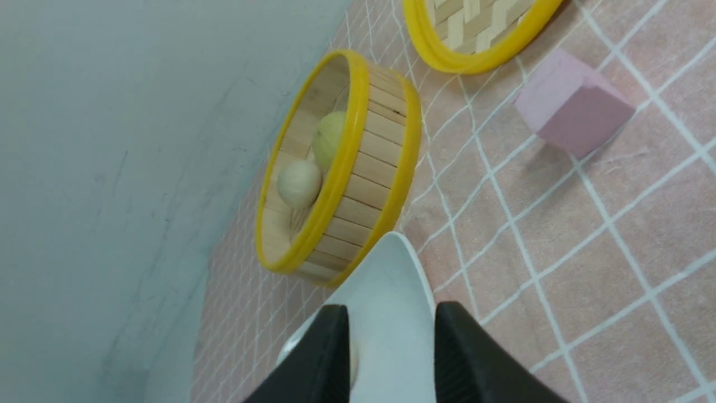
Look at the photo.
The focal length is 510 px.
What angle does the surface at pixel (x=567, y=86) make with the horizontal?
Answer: 3°
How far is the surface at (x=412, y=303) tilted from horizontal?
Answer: 5°
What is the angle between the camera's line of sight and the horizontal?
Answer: 23°
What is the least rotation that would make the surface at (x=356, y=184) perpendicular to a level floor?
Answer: 0°
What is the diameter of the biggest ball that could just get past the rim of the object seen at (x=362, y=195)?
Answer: 8 inches
